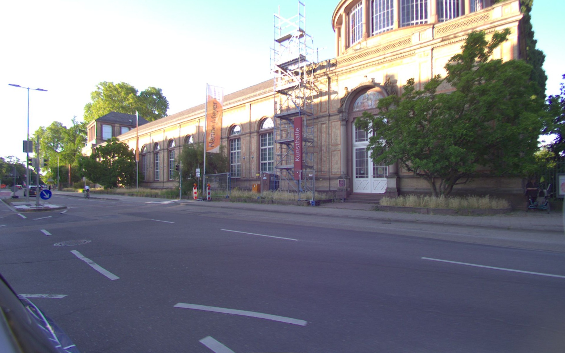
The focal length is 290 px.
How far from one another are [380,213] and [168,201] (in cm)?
2073

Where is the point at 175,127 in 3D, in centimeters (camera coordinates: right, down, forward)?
(-1432, -649, 4085)

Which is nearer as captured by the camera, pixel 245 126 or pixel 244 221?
pixel 244 221

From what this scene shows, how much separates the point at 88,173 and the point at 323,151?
36.9 meters

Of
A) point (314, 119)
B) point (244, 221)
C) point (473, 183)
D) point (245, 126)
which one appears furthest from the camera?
point (245, 126)

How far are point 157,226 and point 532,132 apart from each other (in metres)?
16.3

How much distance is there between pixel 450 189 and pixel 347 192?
7.31 meters

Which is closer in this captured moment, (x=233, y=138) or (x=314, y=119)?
(x=314, y=119)

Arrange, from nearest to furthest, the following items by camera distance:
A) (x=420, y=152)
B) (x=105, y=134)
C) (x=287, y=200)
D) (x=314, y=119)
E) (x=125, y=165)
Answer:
(x=420, y=152) → (x=287, y=200) → (x=314, y=119) → (x=125, y=165) → (x=105, y=134)

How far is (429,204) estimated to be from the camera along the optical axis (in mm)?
14066

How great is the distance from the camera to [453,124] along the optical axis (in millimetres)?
14137

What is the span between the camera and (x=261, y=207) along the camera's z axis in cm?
1979

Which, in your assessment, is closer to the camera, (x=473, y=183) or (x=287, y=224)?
(x=287, y=224)

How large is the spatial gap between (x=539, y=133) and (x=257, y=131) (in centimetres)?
2137

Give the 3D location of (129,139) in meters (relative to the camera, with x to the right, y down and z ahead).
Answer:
(-26.40, -6.21, 52.16)

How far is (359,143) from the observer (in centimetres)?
2106

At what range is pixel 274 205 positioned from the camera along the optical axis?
1994 centimetres

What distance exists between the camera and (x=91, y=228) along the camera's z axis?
1046 cm

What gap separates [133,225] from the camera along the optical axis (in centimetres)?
1116

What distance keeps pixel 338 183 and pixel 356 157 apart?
90.0 inches

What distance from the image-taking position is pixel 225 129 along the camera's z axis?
32920mm

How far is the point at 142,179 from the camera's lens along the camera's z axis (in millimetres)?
45872

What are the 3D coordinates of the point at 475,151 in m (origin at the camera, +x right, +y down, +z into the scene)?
(9.25, -1.09, 13.75)
